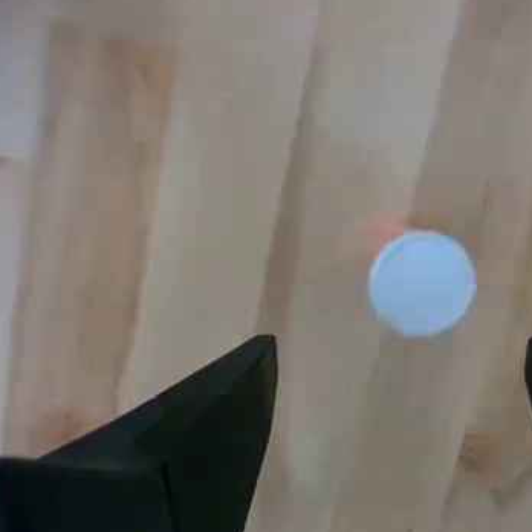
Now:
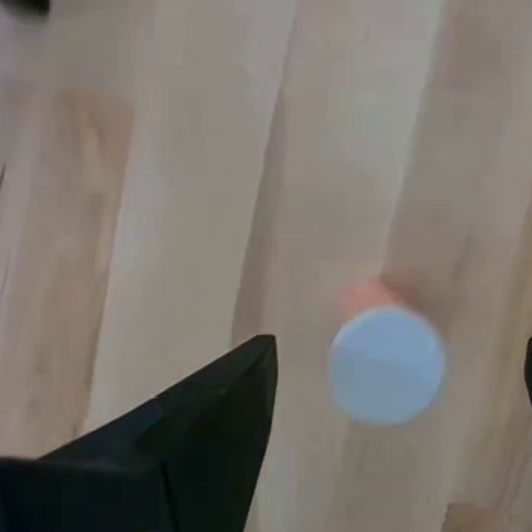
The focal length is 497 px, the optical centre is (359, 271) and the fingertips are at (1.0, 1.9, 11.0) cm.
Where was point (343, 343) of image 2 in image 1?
[378, 270]
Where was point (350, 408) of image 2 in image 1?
[388, 320]
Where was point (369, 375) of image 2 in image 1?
[404, 291]
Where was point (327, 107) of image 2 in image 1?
[360, 58]
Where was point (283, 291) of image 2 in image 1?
[316, 231]
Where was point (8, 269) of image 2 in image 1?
[58, 211]
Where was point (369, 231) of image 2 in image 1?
[397, 176]
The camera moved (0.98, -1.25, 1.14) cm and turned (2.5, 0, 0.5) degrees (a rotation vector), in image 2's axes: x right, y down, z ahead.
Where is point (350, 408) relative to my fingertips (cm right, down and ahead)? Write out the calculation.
Match in image 1: (388, 320)
Lens distortion: small
With the camera's turn undone = (388, 320) rotated by (-2.5, 0, -0.5) degrees = (389, 342)
Parallax in y = 342 - 408 = -66 px
Pixels from centre = 342 - 271 = 71 px
Depth = (focal length * move down - pixels from centre * move ahead) / parallax = (497 * (-1.25) - 71 * 1.14) / (-66) = (-621.25 - 80.94) / (-66) = -702.19 / (-66) = 10.6 cm
Right of the camera = (x - centre x) * depth / focal length = (350 - 359) * 10.6 / 497 = -0.2 cm
Down from the camera = (y - centre y) * depth / focal length = (408 - 271) * 10.6 / 497 = 2.9 cm
From the fingertips = (right, down, depth) - fingertips = (-0.2, 2.9, 10.6) - (1.0, 1.9, 11.0) = (-1.2, 1.0, -0.4) cm
Between the fingers? yes
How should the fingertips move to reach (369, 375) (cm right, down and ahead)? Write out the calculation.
Match in image 1: (404, 291)
Lens distortion: small
With the camera's turn undone = (404, 291) rotated by (-2.5, 0, -0.5) degrees = (404, 312)
Parallax in y = 312 - 375 = -63 px
Pixels from centre = 312 - 271 = 41 px
Depth = (focal length * move down - pixels from centre * move ahead) / parallax = (497 * (-1.25) - 41 * 1.14) / (-63) = (-621.25 - 46.74) / (-63) = -667.99 / (-63) = 10.6 cm
Right of the camera = (x - centre x) * depth / focal length = (369 - 359) * 10.6 / 497 = 0.2 cm
Down from the camera = (y - centre y) * depth / focal length = (375 - 271) * 10.6 / 497 = 2.2 cm
From the fingertips = (right, down, depth) - fingertips = (0.2, 2.2, 10.6) - (1.0, 1.9, 11.0) = (-0.8, 0.3, -0.4) cm
Between the fingers? yes
